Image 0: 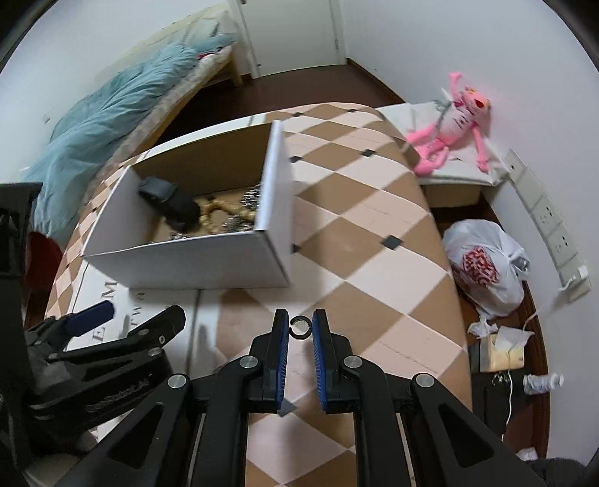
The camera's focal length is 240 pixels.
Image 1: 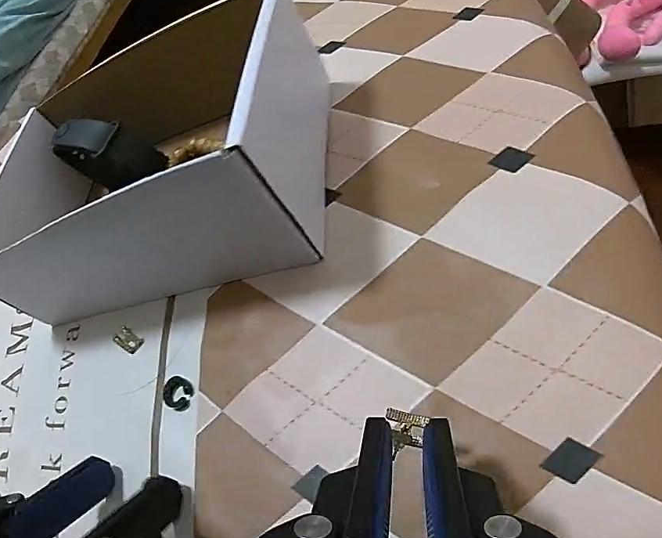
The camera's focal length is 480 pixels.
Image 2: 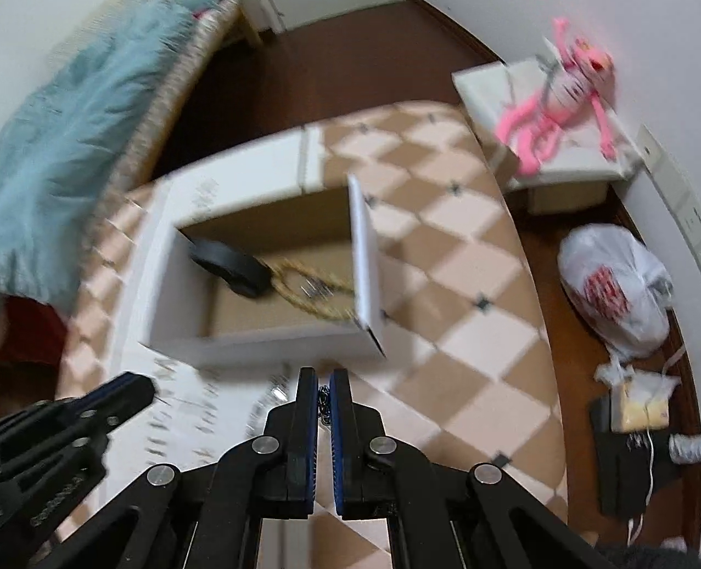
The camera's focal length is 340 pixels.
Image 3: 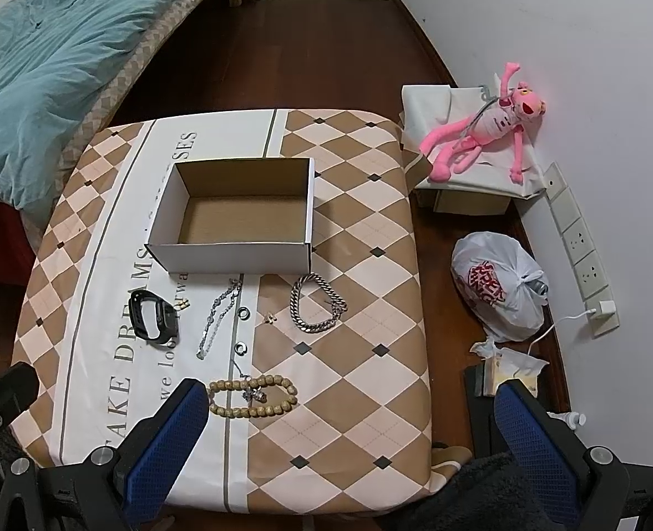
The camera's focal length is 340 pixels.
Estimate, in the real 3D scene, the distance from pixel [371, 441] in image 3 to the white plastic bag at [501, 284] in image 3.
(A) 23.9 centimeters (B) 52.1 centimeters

(B) 52.1 centimeters

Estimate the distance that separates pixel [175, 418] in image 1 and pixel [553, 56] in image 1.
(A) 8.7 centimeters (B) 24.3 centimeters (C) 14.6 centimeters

(B) 24.3 centimeters

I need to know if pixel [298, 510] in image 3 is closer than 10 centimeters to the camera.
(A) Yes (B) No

(B) No

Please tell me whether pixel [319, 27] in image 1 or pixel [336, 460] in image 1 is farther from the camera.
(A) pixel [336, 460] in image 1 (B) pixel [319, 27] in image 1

(B) pixel [319, 27] in image 1

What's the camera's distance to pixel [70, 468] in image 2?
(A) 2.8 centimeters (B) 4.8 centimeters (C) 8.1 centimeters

(C) 8.1 centimeters

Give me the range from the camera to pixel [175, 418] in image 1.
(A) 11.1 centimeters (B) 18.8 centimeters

(B) 18.8 centimeters

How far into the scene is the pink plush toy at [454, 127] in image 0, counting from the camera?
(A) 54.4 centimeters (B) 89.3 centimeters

(A) 54.4 centimeters

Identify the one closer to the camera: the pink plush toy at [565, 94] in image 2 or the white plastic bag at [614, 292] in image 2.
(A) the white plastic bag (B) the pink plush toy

(A) the white plastic bag

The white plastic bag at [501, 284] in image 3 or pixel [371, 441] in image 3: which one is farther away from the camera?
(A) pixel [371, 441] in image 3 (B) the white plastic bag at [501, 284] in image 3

(B) the white plastic bag at [501, 284] in image 3

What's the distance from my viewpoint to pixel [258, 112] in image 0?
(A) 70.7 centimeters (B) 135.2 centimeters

(B) 135.2 centimeters

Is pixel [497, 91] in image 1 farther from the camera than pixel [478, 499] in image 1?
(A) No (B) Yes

(B) Yes

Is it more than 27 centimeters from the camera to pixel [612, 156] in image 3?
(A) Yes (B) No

(A) Yes

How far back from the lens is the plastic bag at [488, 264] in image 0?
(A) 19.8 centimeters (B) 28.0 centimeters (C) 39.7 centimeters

(C) 39.7 centimeters

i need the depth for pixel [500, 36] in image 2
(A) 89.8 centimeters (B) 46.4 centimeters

(A) 89.8 centimeters

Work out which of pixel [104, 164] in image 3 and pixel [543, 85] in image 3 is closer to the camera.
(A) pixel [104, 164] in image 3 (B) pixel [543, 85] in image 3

(A) pixel [104, 164] in image 3

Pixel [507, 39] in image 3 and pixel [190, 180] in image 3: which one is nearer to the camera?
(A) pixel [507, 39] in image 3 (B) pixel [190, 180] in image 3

(B) pixel [190, 180] in image 3

